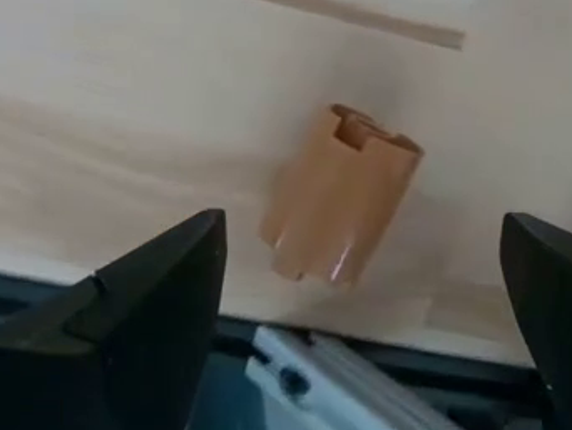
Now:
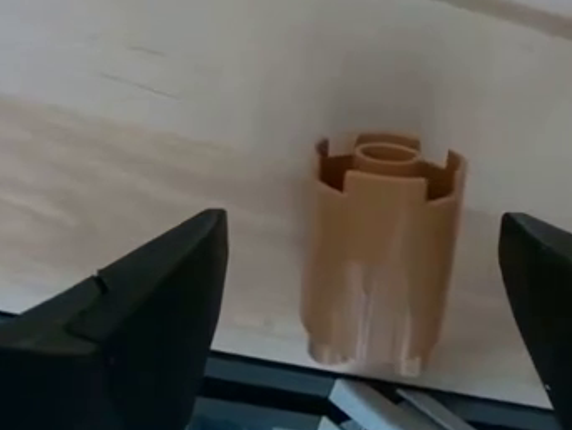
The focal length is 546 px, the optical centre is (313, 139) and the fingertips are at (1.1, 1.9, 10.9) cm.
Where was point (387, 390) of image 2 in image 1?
[303, 334]
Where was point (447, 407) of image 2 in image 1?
[356, 351]
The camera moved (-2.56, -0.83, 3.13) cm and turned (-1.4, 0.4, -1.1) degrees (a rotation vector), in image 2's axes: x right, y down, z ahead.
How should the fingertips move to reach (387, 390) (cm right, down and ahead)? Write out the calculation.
Match in image 1: (303, 334)
Lens distortion: small
With the camera's turn undone = (303, 334) rotated by (1.4, -0.4, 1.1) degrees = (296, 319)
Shift in x = 296 - 387 = -91 px
Pixels from centre = 296 - 313 = -17 px
Depth = (focal length * move right - pixels from centre * move ahead) / shift = (546 * (-2.56) - (-17) * 3.13) / (-91) = (-1397.76 - (-53.21)) / (-91) = -1344.55 / (-91) = 14.8 cm
Right of the camera = (x - centre x) * depth / focal length = (387 - 313) * 14.8 / 546 = 2.0 cm
Down from the camera = (y - centre y) * depth / focal length = (390 - 139) * 14.8 / 546 = 6.8 cm
From the fingertips = (right, down, depth) - fingertips = (2.0, 6.8, 14.8) - (1.1, 1.9, 10.9) = (0.9, 4.9, 3.9) cm
Would closing now pinch that exact spot? no
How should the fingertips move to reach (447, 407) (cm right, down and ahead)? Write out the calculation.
Match in image 1: (356, 351)
Lens distortion: small
With the camera's turn undone = (356, 351) rotated by (1.4, -0.4, 1.1) degrees = (348, 336)
Shift in x = 348 - 447 = -99 px
Pixels from centre = 348 - 313 = 35 px
Depth = (focal length * move right - pixels from centre * move ahead) / shift = (546 * (-2.56) - 35 * 3.13) / (-99) = (-1397.76 - 109.55) / (-99) = -1507.31 / (-99) = 15.2 cm
Right of the camera = (x - centre x) * depth / focal length = (447 - 313) * 15.2 / 546 = 3.7 cm
Down from the camera = (y - centre y) * depth / focal length = (407 - 139) * 15.2 / 546 = 7.5 cm
From the fingertips = (right, down, depth) - fingertips = (3.7, 7.5, 15.2) - (1.1, 1.9, 10.9) = (2.6, 5.6, 4.3) cm
Would closing now pinch that exact spot? no
